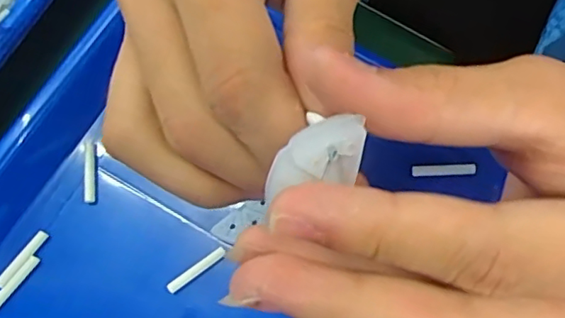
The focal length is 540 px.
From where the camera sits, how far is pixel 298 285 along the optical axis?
0.368 ft

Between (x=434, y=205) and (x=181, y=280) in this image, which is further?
(x=181, y=280)

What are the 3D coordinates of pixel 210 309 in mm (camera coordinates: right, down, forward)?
(-36, 76, 272)

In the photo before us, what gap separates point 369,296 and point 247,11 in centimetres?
7.7

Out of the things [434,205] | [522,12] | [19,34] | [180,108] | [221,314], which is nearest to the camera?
[434,205]

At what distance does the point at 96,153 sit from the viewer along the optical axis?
0.992 ft

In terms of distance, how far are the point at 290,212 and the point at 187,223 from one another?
0.19 meters

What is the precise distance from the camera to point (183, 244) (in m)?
0.28

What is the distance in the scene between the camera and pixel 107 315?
279mm

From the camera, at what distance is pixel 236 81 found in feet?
0.43

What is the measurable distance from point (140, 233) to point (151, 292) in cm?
3.2

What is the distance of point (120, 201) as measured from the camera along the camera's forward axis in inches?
11.72

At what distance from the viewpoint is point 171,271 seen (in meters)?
0.28

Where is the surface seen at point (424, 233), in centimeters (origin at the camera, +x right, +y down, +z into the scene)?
(2.9, 1.5, 10.7)

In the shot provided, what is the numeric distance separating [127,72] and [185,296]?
5.73 inches

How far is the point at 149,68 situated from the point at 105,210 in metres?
0.16

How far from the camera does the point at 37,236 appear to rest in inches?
11.45

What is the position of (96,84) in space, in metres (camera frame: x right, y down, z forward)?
(-0.099, -0.040, 0.304)

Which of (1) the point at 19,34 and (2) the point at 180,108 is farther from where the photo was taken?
(1) the point at 19,34

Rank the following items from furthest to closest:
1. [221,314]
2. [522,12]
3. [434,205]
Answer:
[221,314], [522,12], [434,205]

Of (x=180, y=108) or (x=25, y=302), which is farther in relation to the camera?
(x=25, y=302)

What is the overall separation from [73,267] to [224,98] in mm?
194

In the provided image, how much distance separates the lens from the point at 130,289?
283 millimetres
